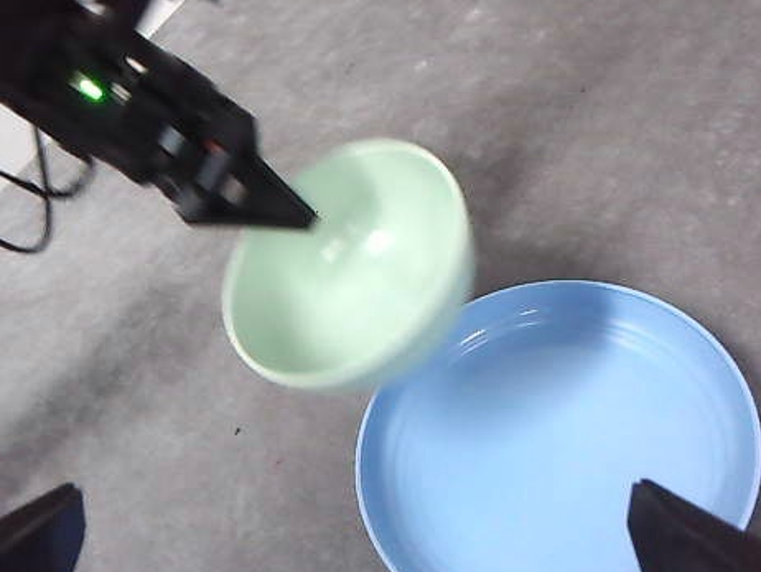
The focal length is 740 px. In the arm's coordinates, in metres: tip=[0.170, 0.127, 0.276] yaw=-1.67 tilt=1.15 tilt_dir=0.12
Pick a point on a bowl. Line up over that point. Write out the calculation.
Bowl: at (346, 264)
Spot straight below the gripper: below the picture
Offset right in the picture ≈ -0.087 m
Offset up in the picture ≈ 0.263 m
Picture right, in the arm's axes = (cos(yaw), sin(yaw)) = (cos(-1.67), sin(-1.67)) = (-0.099, -0.995)
Picture up, in the arm's axes = (-sin(yaw), cos(yaw)) = (0.995, -0.099)
Move = offset right × picture right + offset up × picture up = -0.087 × (-0.099, -0.995) + 0.263 × (0.995, -0.099) = (0.270, 0.061) m
Goal = tip + move = (0.170, 0.127) + (0.270, 0.061) = (0.440, 0.188) m
Length of the move = √(0.270² + 0.061²) = 0.277 m
Lined up before moving (within 0.02 m)? 0.277 ≥ 0.02, so no
